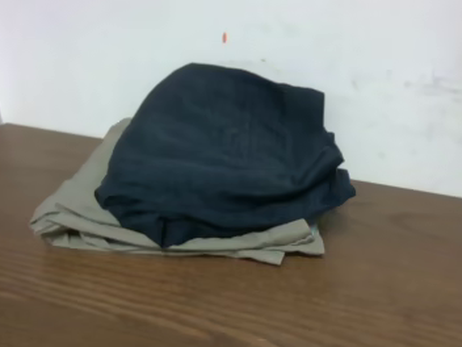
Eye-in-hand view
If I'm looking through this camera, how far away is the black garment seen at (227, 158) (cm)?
~44.1 centimetres
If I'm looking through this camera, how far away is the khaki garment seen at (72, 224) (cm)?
~39.3 centimetres
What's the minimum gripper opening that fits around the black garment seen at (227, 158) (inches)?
~10.1 inches
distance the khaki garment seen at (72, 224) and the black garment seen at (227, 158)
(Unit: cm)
~16.1 centimetres
